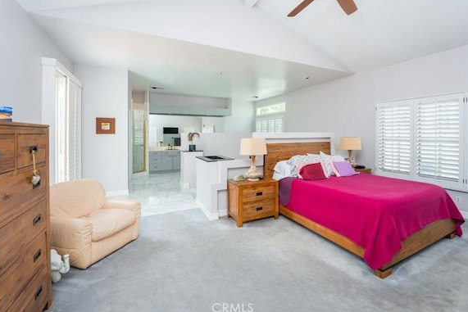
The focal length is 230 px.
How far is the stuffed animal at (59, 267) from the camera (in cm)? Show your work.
Edge pixels: (53, 248), (54, 283)
True size ≈ 30.5 cm
Apparent size = sqrt((54 - 53)^2 + (283 - 248)^2) = 35 px
Distance from the camera = focal length * true size / apparent size = 230 * 30.5 / 35 = 200.4 cm
